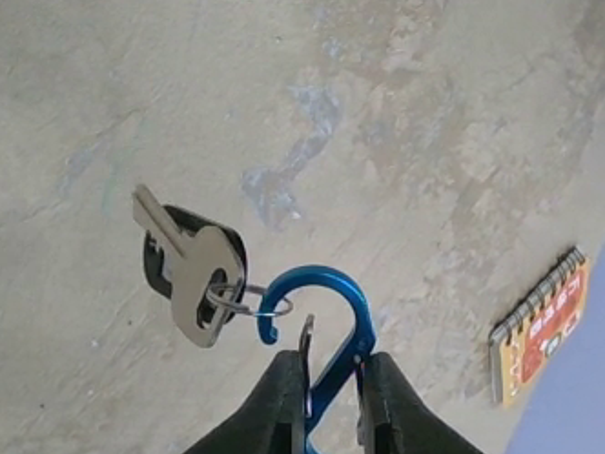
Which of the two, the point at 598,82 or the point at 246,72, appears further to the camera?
the point at 598,82

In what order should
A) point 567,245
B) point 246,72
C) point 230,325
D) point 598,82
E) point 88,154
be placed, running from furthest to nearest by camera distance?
point 567,245 → point 598,82 → point 230,325 → point 246,72 → point 88,154

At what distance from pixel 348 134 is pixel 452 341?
0.600 feet

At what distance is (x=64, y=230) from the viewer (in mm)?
228

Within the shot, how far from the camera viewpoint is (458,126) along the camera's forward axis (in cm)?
35.3

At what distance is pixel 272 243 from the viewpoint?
29.3 cm

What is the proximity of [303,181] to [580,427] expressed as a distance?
38.3 centimetres

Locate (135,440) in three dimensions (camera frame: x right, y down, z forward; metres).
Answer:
(-0.066, 0.084, 0.279)

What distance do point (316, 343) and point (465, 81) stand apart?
0.471 ft

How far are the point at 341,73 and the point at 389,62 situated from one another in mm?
28

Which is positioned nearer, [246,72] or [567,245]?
[246,72]

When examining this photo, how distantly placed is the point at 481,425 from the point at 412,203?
0.235 meters

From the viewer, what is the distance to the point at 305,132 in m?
0.284

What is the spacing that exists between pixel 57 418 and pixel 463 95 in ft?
0.756

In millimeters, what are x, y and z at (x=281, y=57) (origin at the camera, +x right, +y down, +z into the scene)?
(-7, -60, 263)

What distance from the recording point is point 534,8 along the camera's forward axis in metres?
0.362

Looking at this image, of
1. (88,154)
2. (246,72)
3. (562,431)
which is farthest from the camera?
(562,431)

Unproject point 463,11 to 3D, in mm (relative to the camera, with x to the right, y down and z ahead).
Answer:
(72, -96, 325)

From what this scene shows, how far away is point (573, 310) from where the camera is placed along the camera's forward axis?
0.520 m

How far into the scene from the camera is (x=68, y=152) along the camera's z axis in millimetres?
220

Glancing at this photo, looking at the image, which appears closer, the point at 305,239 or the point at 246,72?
the point at 246,72

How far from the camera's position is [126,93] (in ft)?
0.744

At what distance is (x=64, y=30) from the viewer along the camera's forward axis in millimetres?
208
